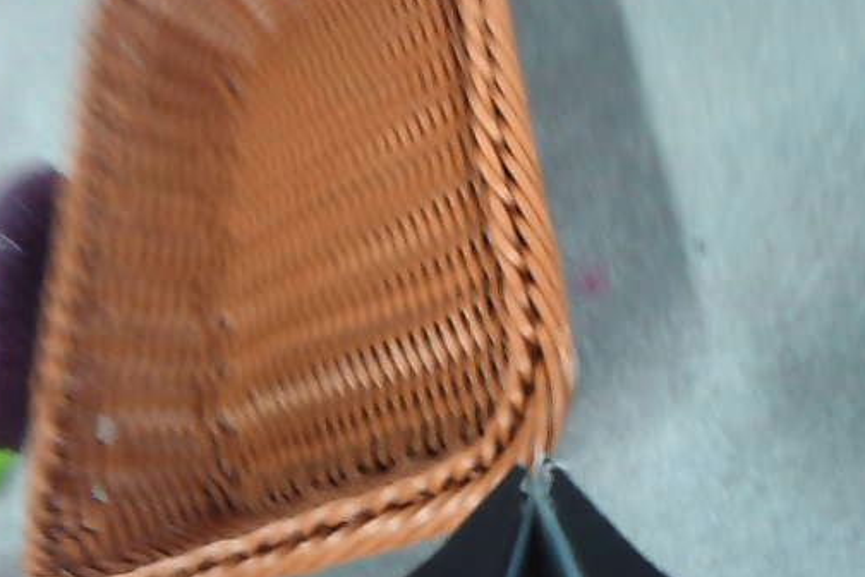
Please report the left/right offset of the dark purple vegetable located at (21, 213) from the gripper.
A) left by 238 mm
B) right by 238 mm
A
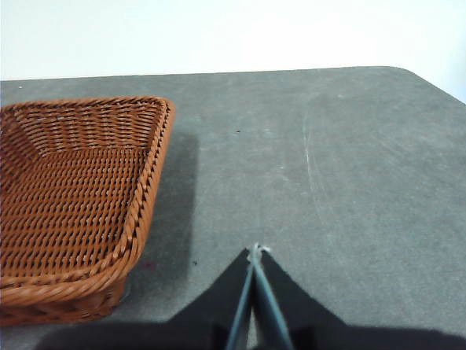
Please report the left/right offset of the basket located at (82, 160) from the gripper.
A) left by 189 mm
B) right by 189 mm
A
